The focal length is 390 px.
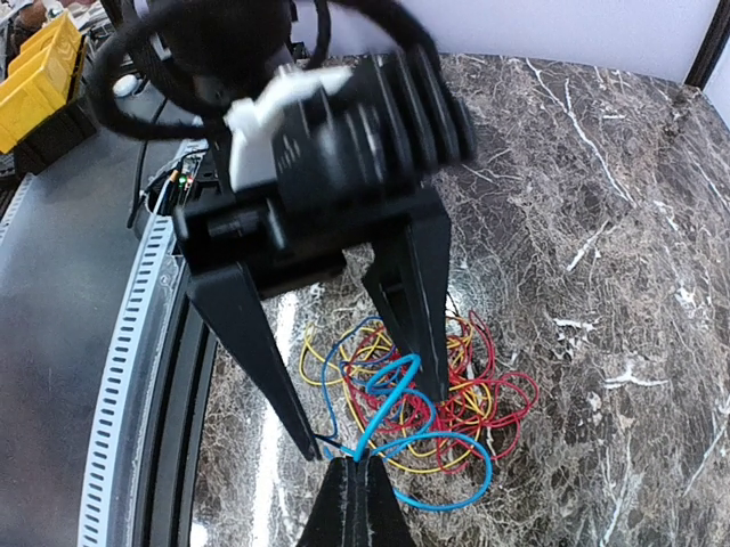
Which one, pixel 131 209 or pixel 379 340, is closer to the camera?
pixel 379 340

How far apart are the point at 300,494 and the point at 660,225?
44.5 centimetres

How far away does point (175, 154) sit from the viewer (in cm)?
46.6

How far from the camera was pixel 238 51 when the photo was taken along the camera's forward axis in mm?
134

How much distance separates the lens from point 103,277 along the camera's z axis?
1.265 feet

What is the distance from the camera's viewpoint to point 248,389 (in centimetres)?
31.4

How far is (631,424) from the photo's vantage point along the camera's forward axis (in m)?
0.255

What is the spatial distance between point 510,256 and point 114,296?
0.408m

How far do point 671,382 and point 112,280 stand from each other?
0.577m

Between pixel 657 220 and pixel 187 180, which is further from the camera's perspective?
pixel 187 180

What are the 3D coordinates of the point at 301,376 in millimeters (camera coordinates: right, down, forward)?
(-43, 84, 314)

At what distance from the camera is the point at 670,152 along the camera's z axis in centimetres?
38.2

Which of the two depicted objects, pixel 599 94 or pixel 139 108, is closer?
pixel 599 94

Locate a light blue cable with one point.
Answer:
(488, 468)

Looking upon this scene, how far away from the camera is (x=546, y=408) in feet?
0.905

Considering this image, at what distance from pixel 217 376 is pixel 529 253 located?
12.01 inches

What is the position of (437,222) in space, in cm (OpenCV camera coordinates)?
(3.2, -2.0, 14.6)

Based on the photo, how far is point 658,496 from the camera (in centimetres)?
22.1
